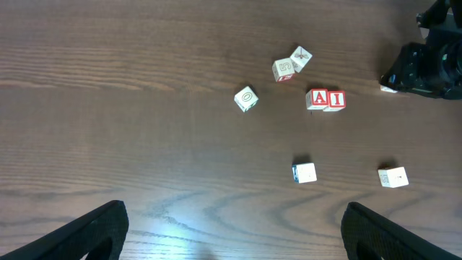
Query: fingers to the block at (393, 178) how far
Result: That's about 0.408 meters.
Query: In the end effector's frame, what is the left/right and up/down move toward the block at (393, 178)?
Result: Move the gripper 0.273 meters right and 0.174 meters down.
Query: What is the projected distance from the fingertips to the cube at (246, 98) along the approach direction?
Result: About 0.318 meters, forward only.
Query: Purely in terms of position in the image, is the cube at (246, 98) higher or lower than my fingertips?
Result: The cube at (246, 98) is higher in the image.
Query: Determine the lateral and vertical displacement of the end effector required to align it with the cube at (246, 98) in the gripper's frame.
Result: To center the cube at (246, 98) on the tool axis, the gripper moves 0.024 meters right and 0.057 meters down.
